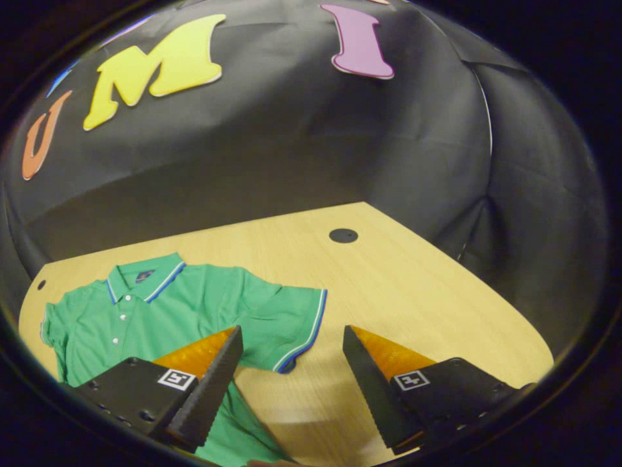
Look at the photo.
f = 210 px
Operator: So how far is the bench near (x=397, y=285) from the green shirt near (x=164, y=311)?
Robot: Just about 31.8 cm.
Operator: depth of the bench near (x=397, y=285) relative to the green shirt near (x=164, y=311), how much more
Robot: 6.8 cm farther.
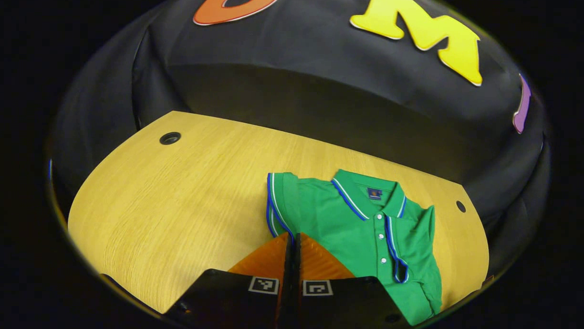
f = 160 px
Operator: So how far is point (x=186, y=86) from the green polo shirt near (x=342, y=221)?
Robot: Just about 47.7 cm.
Operator: depth of point (x=203, y=94) relative to point (x=350, y=206), how much more
Robot: 5.8 cm farther.
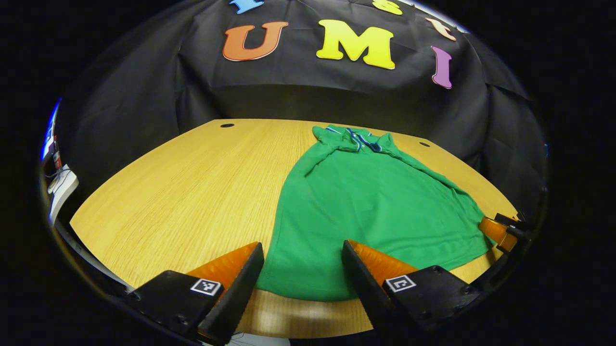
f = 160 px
Operator: So how far is point (x=406, y=257) from the green shirt near (x=375, y=206)?
Robot: Just about 8.7 cm.
Operator: depth of point (x=404, y=127) relative to the wooden table near (x=192, y=192), how much more
Robot: 44.0 cm farther.
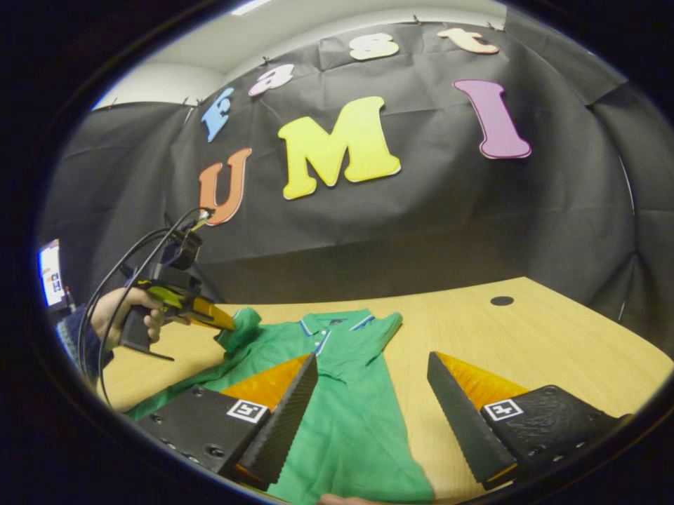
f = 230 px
Operator: So how far is the shirt near (x=349, y=414) from point (x=245, y=398)?
Robot: Just about 18.8 cm.
Operator: depth of the shirt near (x=349, y=414) relative to point (x=245, y=398), how much more
Robot: 11.7 cm farther.
